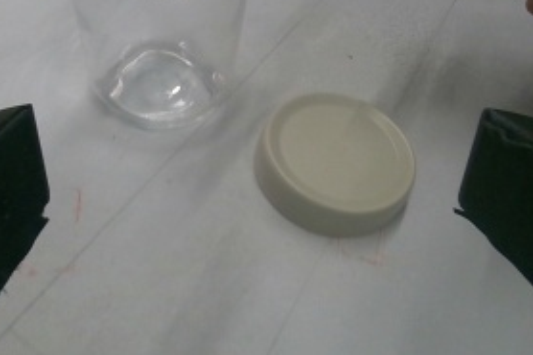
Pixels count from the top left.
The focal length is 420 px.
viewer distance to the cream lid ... 215 mm.
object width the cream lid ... 83 mm.
